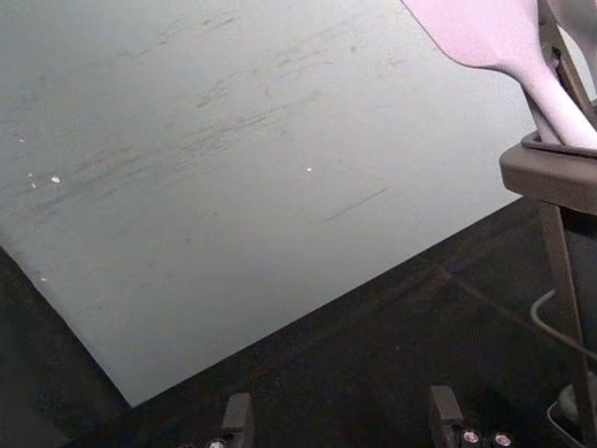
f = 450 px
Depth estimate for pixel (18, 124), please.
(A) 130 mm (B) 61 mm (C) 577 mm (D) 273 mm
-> C
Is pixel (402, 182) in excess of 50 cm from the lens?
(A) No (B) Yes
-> B
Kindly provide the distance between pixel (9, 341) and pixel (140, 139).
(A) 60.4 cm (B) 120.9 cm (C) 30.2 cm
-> C
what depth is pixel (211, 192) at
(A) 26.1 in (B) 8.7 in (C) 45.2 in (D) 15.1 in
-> A
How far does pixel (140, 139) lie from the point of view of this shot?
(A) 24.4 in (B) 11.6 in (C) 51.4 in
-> A
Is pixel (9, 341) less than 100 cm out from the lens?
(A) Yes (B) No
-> A
